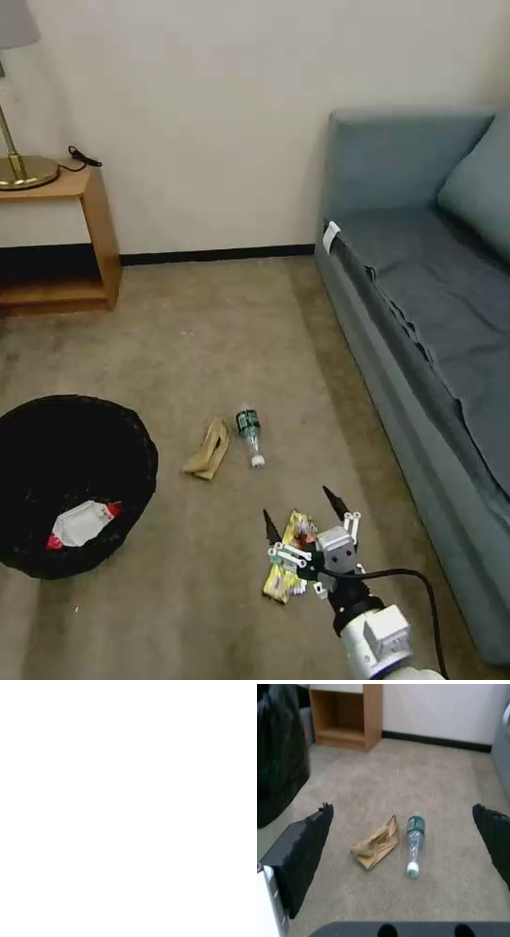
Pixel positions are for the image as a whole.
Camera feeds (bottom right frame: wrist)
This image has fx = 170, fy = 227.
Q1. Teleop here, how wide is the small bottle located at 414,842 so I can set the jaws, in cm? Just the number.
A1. 4.5

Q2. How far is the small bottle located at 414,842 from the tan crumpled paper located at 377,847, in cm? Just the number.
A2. 11.1

